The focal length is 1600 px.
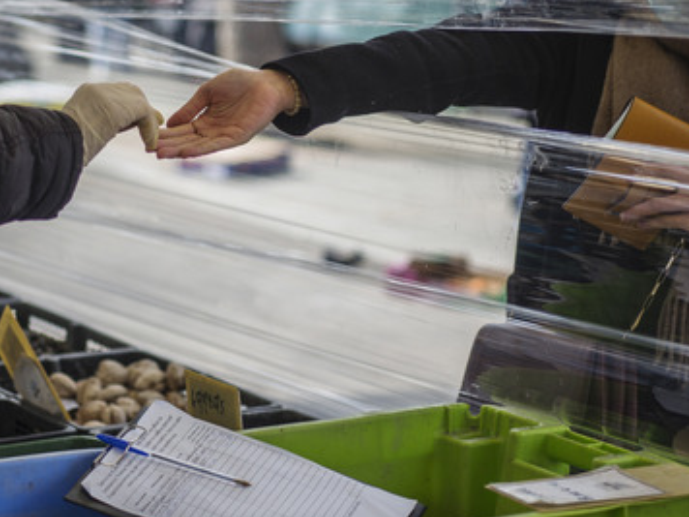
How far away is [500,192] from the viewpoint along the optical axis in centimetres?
222

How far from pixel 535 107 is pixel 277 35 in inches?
40.3

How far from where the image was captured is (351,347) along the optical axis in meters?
2.58

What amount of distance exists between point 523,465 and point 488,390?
331 millimetres

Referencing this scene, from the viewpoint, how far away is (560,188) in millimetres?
2118

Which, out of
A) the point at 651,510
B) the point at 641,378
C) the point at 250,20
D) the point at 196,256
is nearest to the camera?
the point at 651,510

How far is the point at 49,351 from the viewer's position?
3.17 meters

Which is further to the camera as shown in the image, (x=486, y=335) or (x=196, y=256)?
(x=196, y=256)

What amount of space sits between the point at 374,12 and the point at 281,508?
2.72 feet

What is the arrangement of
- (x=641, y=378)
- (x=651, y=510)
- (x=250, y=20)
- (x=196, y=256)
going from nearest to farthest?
1. (x=651, y=510)
2. (x=641, y=378)
3. (x=250, y=20)
4. (x=196, y=256)

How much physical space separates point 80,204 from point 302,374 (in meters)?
0.94

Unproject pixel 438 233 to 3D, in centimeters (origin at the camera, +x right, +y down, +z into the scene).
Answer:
(14, -4, 237)

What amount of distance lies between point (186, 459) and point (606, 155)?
66 cm

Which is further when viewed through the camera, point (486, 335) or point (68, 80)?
point (68, 80)

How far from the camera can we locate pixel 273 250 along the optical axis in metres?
2.79

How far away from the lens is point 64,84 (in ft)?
10.9

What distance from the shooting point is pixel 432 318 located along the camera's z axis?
235 centimetres

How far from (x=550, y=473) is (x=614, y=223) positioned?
33cm

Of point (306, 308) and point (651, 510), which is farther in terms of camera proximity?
point (306, 308)

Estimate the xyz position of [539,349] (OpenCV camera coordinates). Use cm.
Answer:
(26, 12, 219)

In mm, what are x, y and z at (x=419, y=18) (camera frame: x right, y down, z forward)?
(103, -333, 2235)

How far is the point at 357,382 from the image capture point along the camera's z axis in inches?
99.9

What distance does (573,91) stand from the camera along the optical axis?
7.05 ft
